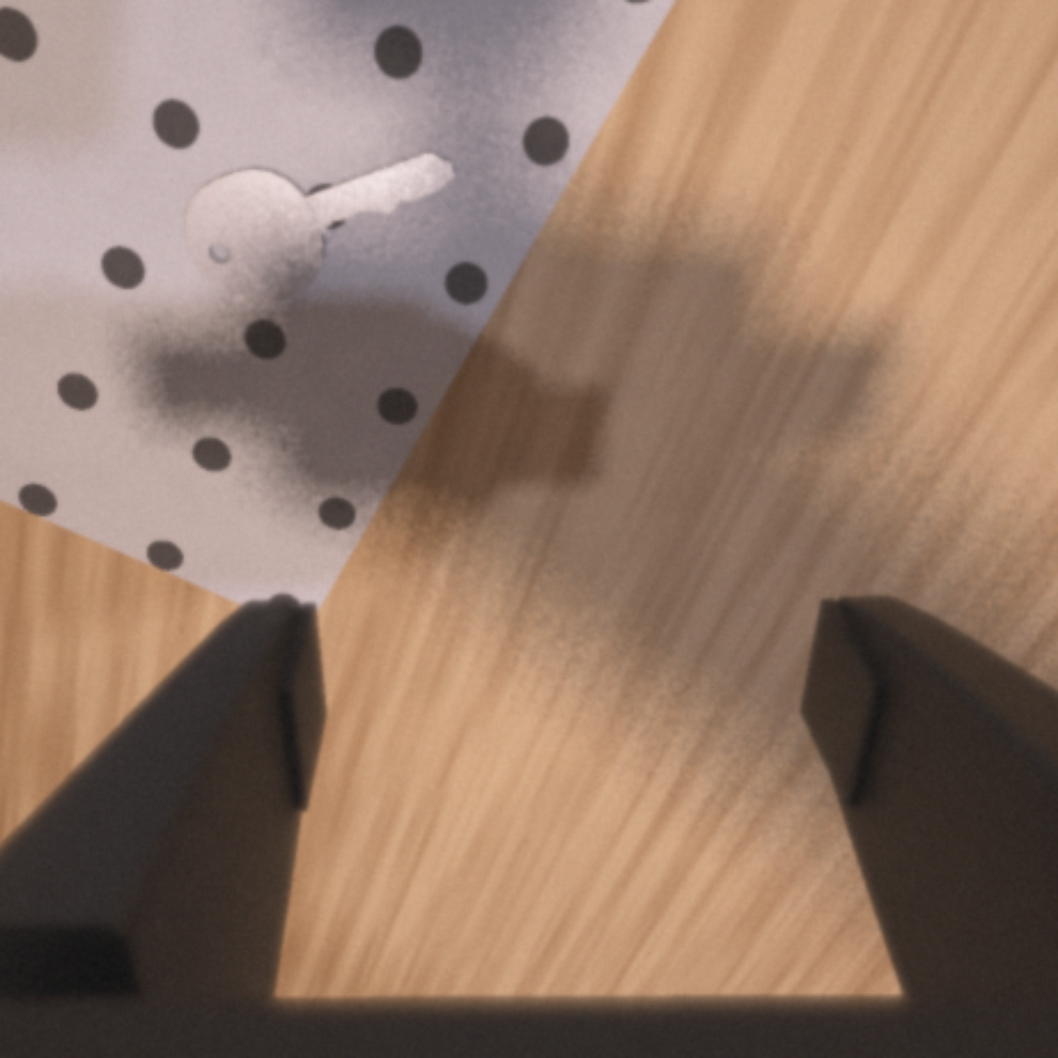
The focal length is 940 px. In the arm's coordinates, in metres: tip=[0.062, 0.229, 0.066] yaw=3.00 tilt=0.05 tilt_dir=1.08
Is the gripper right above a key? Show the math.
Key: pixel (290, 223)
Where the gripper would land: (533, 359)
Gap right in the image ≈ -0.044 m
Gap up in the image ≈ 0.028 m
Image right, in the arm's axes = (cos(yaw), sin(yaw)) = (cos(3.00), sin(3.00)) = (-0.990, 0.141)
Image up, in the arm's axes = (-sin(yaw), cos(yaw)) = (-0.141, -0.990)
Move = gap right * image right + gap up * image up = -0.044 * (-0.990, 0.141) + 0.028 * (-0.141, -0.990) = (0.040, -0.034) m
Target = tip + move = (0.062, 0.229) + (0.040, -0.034) = (0.102, 0.195) m
Length of the move = sqrt(0.040^2 + (-0.034)^2) = 0.052 m
Lined up (within 0.02 m)? 0.052 >= 0.02, so no
